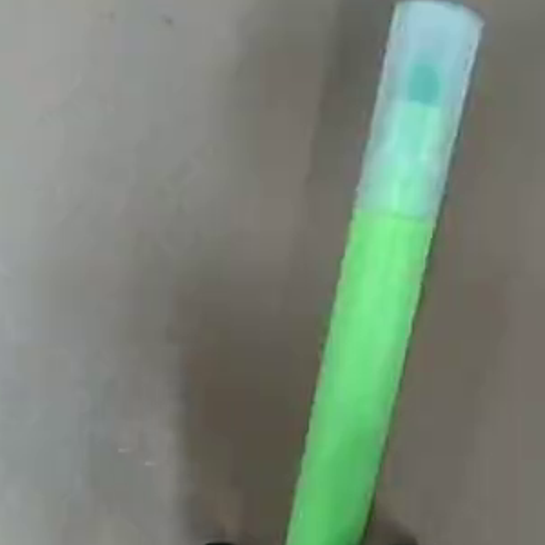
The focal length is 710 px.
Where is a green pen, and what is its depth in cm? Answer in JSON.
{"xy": [433, 35], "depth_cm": 11.8}
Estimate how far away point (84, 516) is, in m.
0.155
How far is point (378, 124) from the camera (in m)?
0.123
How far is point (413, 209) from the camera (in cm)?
12.5
